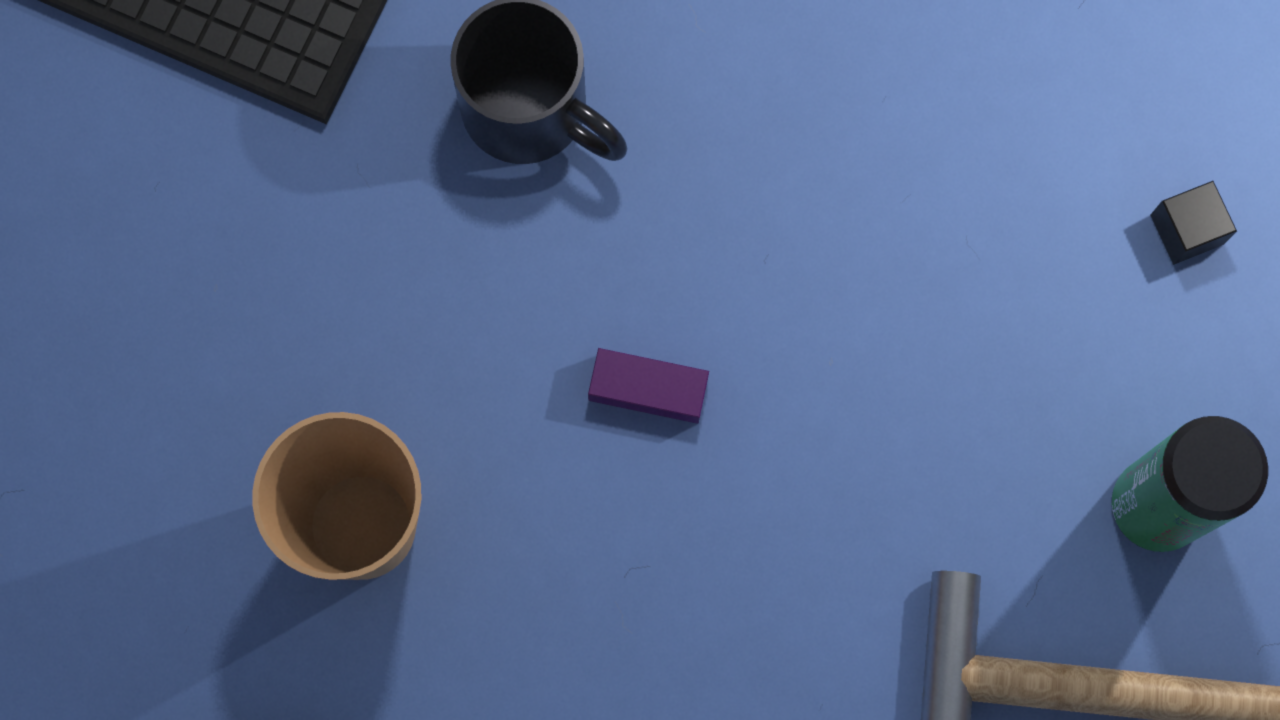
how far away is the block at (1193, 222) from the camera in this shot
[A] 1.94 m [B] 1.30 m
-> [B] 1.30 m
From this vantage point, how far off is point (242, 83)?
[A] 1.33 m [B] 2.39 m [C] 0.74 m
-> [A] 1.33 m
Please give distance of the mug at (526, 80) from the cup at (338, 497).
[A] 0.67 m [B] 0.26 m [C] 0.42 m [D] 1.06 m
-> [B] 0.26 m
